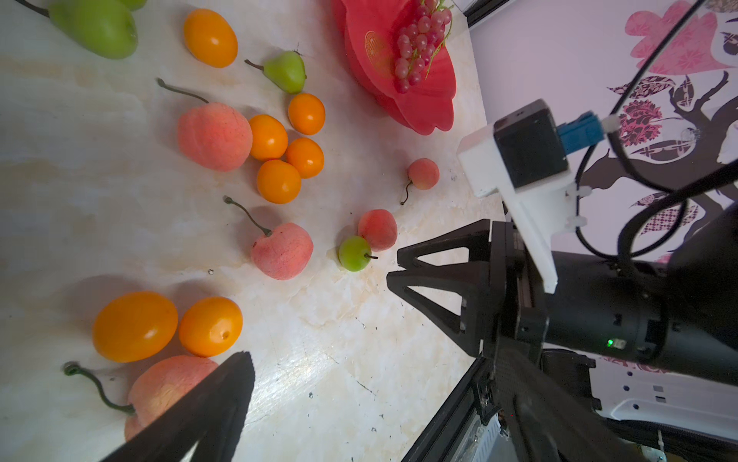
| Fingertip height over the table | 131 mm. |
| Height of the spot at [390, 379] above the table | 0 mm. |
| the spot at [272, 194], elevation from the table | 22 mm. |
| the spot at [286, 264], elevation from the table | 38 mm. |
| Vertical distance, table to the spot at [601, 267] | 193 mm. |
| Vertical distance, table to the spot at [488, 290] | 144 mm. |
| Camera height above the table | 203 mm. |
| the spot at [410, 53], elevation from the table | 27 mm. |
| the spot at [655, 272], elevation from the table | 216 mm. |
